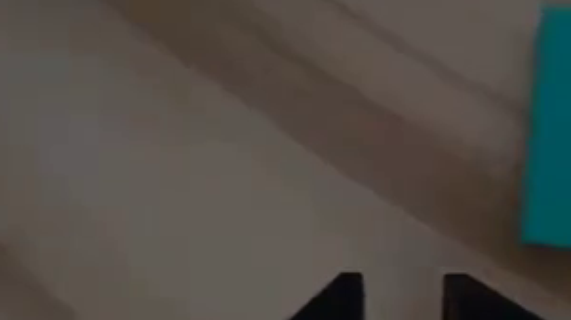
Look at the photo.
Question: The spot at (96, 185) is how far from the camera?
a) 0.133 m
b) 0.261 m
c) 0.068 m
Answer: b

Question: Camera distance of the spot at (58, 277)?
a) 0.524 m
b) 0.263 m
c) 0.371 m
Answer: b

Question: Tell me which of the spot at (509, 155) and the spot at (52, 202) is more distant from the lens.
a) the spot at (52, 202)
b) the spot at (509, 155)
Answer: a

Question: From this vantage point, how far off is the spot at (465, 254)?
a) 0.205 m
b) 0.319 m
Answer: a

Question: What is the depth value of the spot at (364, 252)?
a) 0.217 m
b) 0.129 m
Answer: a

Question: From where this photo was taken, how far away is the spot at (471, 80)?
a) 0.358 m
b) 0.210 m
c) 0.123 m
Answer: b

